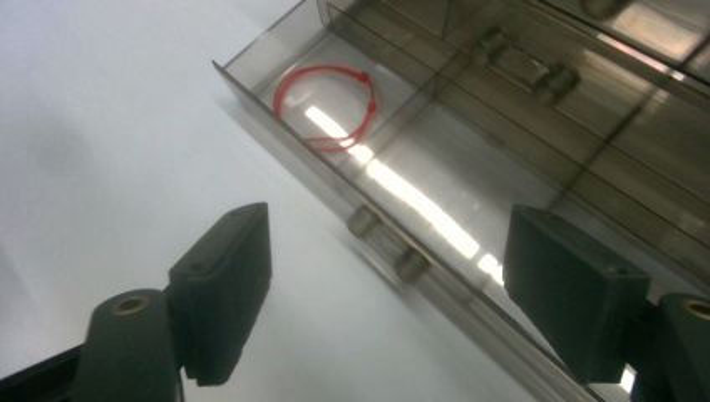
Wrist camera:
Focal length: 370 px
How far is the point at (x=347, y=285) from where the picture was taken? 6.0 inches.
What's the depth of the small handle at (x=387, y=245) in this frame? 5.5 inches.
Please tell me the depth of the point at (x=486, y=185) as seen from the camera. 6.3 inches.
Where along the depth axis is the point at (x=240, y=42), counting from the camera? 8.3 inches.
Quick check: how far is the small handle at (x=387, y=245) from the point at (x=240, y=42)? 6.0 inches.
